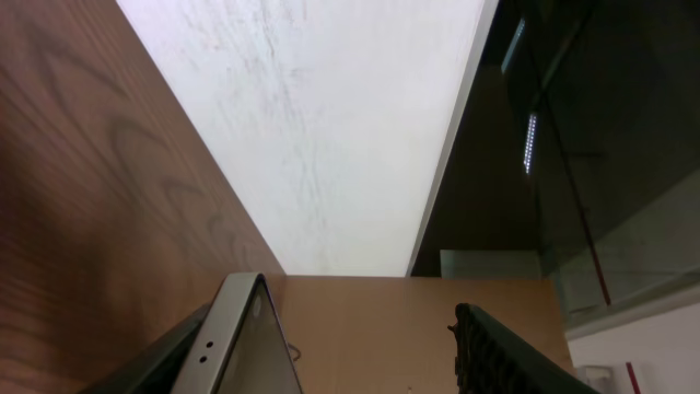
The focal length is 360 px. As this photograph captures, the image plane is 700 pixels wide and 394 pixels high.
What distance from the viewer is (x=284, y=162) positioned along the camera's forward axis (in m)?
0.586

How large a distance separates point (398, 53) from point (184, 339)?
38.2 centimetres

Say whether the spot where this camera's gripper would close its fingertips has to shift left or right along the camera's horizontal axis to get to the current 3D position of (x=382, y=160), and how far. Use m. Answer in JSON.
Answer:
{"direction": "right", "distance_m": 0.048}

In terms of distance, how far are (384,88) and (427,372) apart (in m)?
0.751

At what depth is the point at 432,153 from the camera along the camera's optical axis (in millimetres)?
553

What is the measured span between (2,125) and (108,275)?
0.537 feet

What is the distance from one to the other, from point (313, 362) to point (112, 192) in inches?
30.11

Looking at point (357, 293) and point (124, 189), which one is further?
point (357, 293)

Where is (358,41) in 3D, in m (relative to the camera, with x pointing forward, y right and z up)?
(0.382, 0.006, 0.169)

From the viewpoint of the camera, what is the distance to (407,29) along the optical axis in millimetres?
368

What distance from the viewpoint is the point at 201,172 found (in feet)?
1.774

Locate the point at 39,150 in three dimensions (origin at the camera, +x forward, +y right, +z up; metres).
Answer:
(0.270, -0.241, 0.036)

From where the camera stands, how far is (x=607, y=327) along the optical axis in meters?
1.575

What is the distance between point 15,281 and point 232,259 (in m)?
0.421

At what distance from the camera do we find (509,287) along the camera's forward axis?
976 mm

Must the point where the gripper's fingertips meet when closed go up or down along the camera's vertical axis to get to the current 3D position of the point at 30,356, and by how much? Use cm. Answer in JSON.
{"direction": "down", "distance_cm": 8.7}

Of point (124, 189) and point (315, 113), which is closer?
point (124, 189)

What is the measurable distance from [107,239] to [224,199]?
11.35 inches

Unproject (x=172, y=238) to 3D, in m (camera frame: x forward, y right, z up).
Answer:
(0.461, -0.235, -0.052)

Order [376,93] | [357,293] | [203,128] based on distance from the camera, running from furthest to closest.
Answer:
[357,293] → [203,128] → [376,93]

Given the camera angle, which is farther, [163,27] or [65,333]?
[163,27]

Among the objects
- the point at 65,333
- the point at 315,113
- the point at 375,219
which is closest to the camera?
the point at 65,333

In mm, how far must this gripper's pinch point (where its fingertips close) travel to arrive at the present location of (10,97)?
302

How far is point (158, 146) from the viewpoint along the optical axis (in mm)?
425

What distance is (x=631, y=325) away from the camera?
1471 millimetres

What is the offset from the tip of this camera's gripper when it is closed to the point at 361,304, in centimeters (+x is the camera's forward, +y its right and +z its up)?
(92.5, 2.5, -27.3)

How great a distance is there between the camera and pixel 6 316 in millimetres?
249
